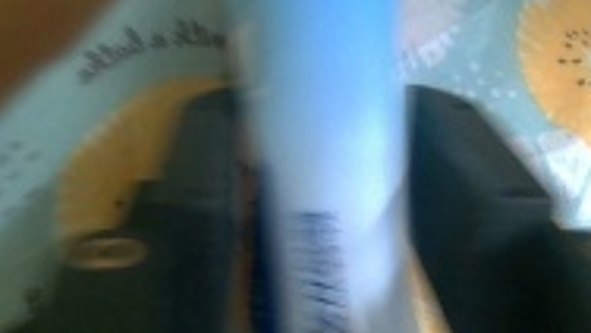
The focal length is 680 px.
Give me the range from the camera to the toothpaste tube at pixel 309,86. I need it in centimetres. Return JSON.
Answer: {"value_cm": 8.2}
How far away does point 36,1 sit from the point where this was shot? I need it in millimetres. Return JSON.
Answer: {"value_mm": 112}
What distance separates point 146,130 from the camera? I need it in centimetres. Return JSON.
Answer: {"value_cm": 12.4}
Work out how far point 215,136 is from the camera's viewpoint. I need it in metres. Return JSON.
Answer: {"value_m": 0.090}
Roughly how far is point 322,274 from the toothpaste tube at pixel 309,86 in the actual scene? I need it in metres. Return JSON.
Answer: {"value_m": 0.023}
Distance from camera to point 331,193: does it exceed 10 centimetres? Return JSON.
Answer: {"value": false}
